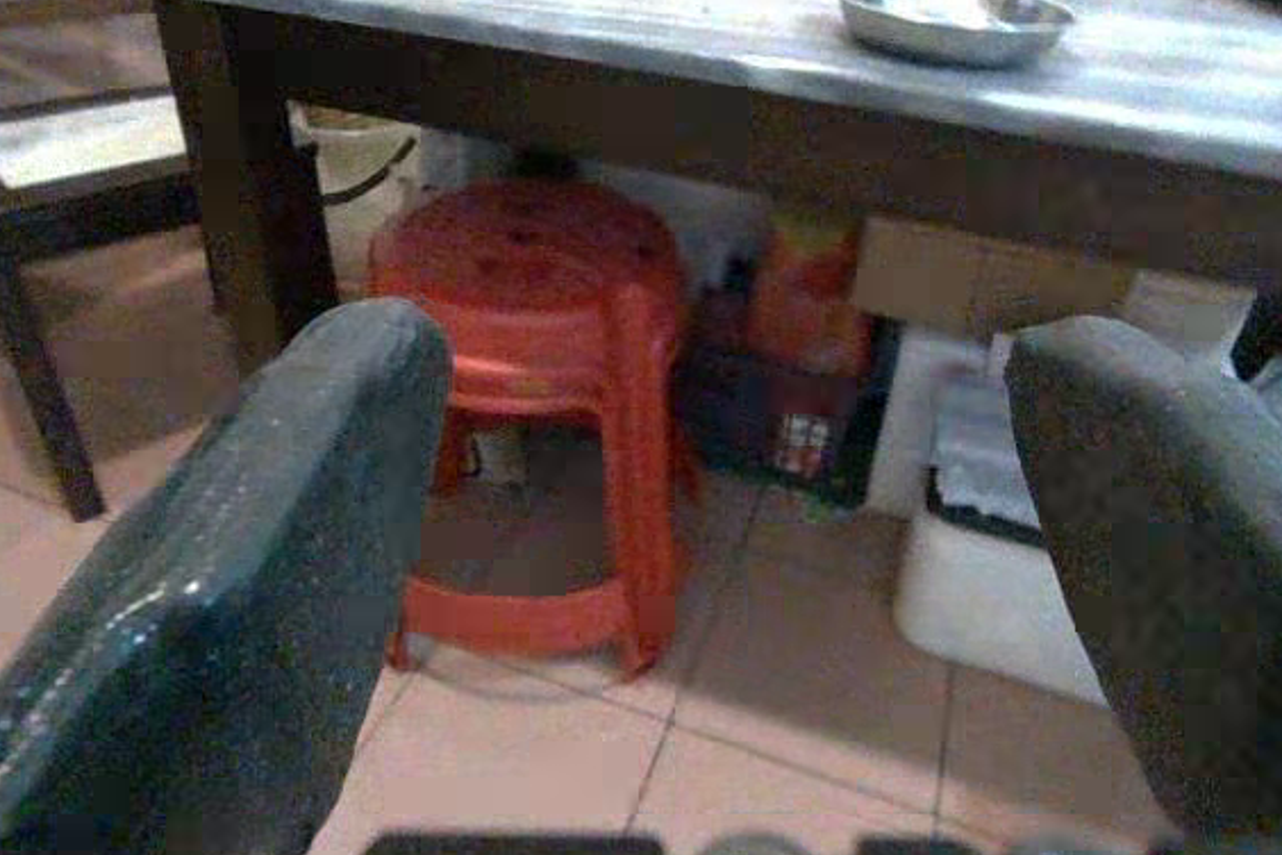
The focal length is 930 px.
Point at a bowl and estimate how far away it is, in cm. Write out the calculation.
Position in the image: (955, 28)
Opposite edges: (842, 6), (1065, 31)
Size in the image = √((1065 - 842)² + (31 - 6)²) = 224 px
Real size ≈ 13.1 cm
Distance = focal length × real size / size in the image = 930 × 13.1 / 224 = 54.4 cm
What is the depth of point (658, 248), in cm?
87.5
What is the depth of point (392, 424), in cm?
8.4
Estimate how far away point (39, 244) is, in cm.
96.7
